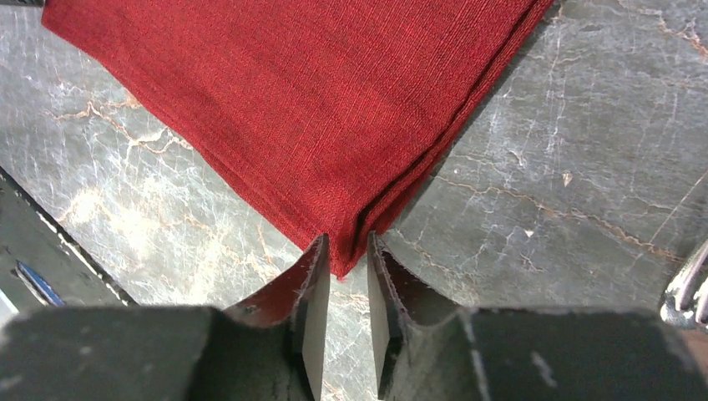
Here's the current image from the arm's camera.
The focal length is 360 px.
The surface at (339, 27) is at a depth of 6.1 inches.
Looking through the camera, the surface at (361, 286) is about 6.9 inches away.
The range from the camera to the surface at (133, 251) is 10.0 inches.
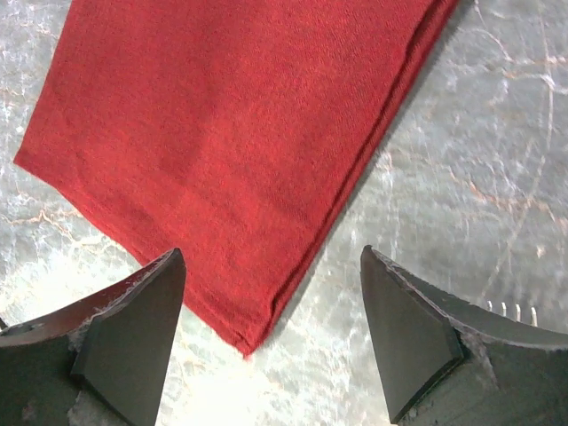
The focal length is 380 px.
The surface at (330, 305) is at a depth of 8.1 inches.
Looking through the camera, the surface at (142, 303) is about 3.9 inches away.
The range from the camera to the surface at (49, 310) is 12.1 inches.
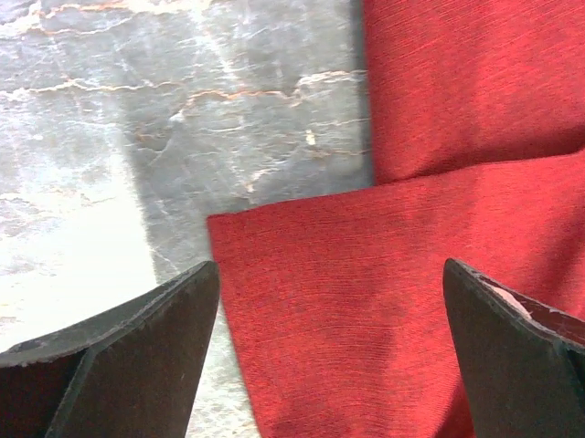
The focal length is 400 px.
The surface at (228, 164) is at a depth of 6.5 inches.
Looking through the camera, the surface at (4, 88) is about 5.8 inches away.
The range from the camera to the surface at (350, 189) is 7.0 inches.
